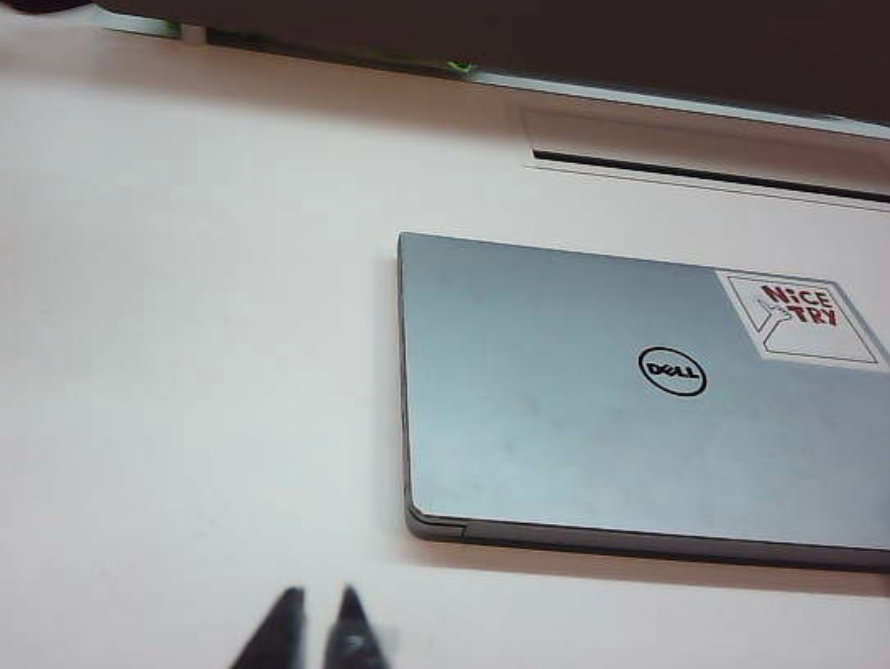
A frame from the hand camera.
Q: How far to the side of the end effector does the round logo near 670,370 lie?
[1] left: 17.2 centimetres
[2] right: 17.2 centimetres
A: 2
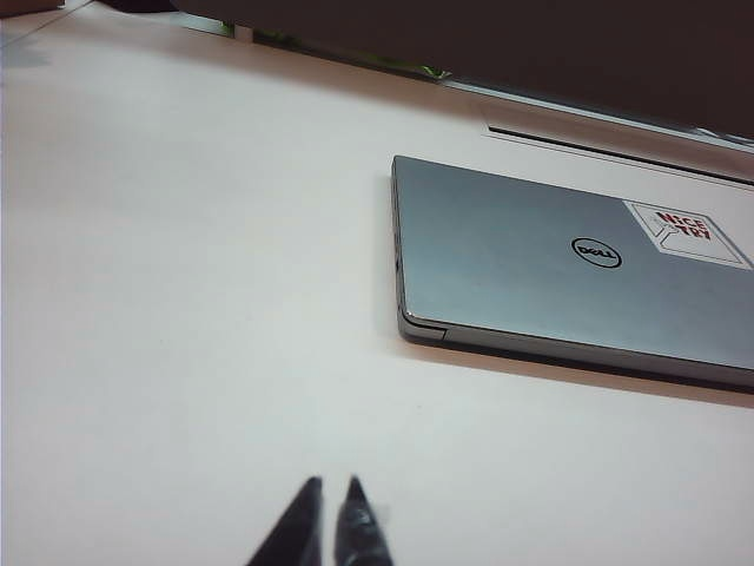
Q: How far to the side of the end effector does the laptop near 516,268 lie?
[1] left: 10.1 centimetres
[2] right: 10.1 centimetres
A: 2
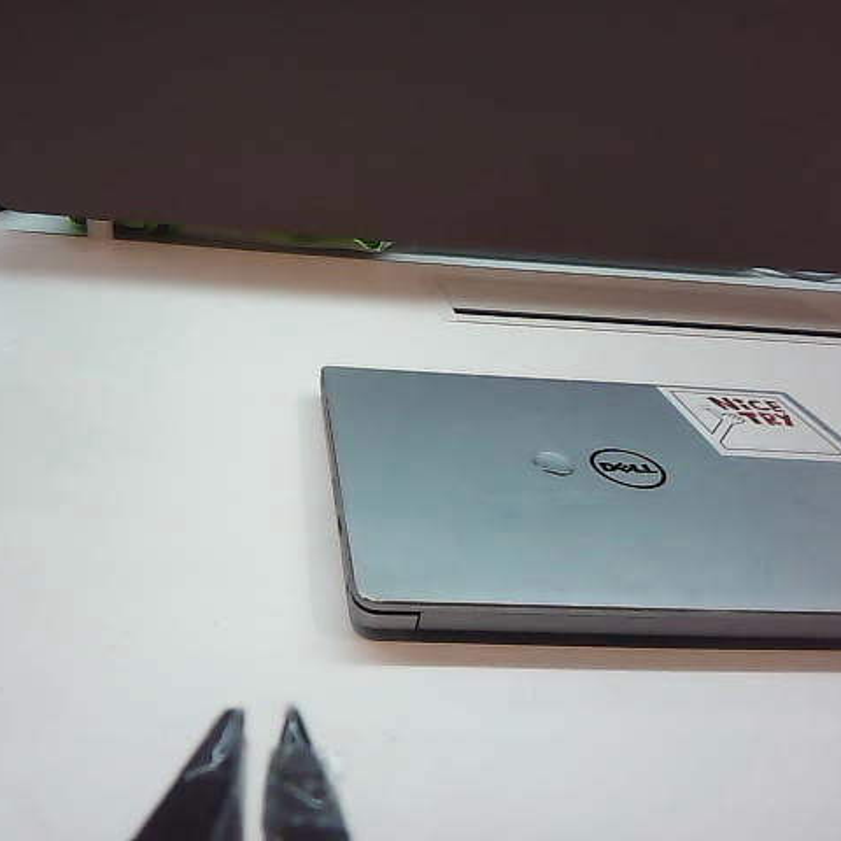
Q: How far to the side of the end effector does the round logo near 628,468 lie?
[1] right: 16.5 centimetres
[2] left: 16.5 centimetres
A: 1
